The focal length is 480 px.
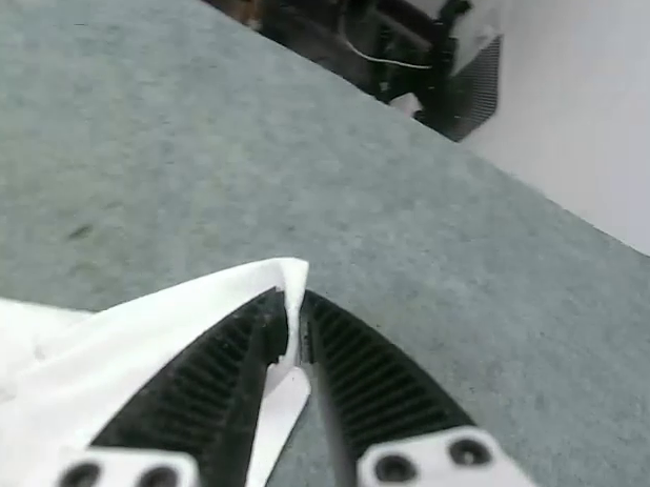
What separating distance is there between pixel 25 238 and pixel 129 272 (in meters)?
0.059

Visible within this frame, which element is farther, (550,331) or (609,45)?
(609,45)

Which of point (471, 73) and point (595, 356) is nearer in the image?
point (595, 356)

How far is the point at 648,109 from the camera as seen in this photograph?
2.365 feet

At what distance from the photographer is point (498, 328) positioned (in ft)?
1.318

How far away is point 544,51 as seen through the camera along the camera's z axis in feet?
3.327

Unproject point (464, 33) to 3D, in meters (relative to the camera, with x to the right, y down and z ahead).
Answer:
(0.406, -0.614, 1.396)

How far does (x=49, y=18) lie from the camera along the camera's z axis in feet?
1.085

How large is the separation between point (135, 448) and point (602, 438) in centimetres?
44.0

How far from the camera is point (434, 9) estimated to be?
4.820 ft

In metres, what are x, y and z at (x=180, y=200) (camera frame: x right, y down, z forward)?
(-0.098, -0.029, 0.322)

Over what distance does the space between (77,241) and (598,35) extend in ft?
3.132

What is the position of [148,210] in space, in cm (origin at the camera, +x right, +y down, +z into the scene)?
(-11.4, -2.1, 30.9)

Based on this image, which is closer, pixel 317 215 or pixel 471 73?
pixel 317 215

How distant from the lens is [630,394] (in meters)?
0.441

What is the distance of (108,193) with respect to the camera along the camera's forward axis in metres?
0.303

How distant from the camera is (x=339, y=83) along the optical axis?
0.428 metres

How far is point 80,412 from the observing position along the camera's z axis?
229mm

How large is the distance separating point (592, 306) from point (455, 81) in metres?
1.036

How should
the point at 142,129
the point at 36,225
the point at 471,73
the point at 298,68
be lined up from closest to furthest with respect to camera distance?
the point at 36,225 < the point at 142,129 < the point at 298,68 < the point at 471,73

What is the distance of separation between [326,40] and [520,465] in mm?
1312

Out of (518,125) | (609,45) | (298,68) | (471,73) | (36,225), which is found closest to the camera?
(36,225)

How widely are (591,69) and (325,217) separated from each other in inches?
29.50
